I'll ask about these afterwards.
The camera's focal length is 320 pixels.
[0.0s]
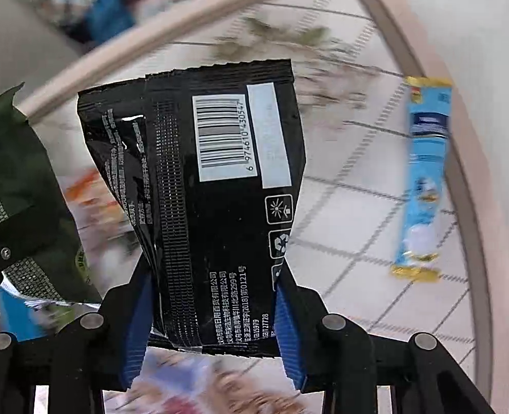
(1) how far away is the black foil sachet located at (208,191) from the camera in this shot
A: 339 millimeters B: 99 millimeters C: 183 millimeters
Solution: B
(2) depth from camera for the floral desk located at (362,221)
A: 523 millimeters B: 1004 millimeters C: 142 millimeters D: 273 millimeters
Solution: D
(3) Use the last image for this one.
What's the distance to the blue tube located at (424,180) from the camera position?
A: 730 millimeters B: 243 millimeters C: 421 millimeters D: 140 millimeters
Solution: B
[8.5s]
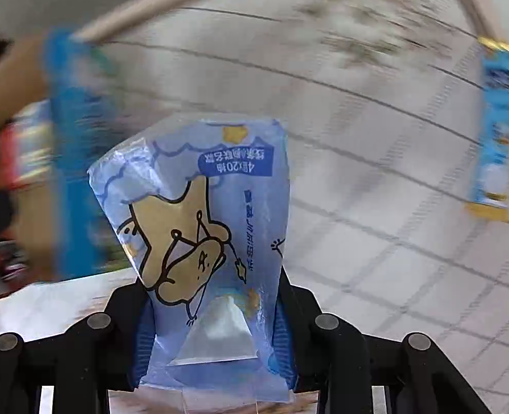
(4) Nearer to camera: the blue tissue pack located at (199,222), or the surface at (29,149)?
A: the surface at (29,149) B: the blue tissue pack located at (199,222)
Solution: B
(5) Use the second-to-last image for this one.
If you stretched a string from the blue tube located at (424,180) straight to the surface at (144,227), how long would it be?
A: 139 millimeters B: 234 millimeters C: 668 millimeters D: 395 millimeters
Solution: B
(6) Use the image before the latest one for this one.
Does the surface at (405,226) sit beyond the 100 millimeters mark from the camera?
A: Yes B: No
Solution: A
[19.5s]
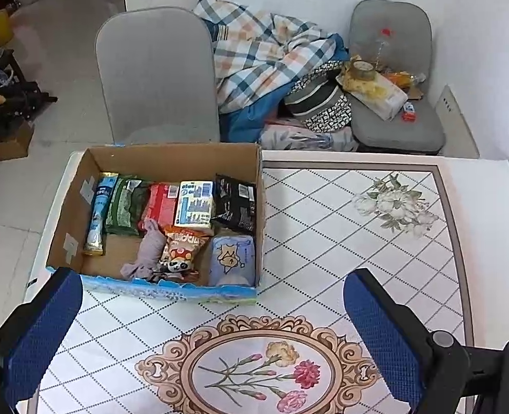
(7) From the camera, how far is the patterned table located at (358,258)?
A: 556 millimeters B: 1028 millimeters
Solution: A
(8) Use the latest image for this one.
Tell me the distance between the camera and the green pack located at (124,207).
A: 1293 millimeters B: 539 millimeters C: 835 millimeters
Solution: B
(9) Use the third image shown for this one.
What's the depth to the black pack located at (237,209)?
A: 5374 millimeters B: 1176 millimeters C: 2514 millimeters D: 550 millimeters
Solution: D
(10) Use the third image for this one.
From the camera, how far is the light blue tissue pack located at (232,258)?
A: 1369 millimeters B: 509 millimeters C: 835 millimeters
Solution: B
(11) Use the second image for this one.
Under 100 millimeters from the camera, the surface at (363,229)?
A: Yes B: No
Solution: B
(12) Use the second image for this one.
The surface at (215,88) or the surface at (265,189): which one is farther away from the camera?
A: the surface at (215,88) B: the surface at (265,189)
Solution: A
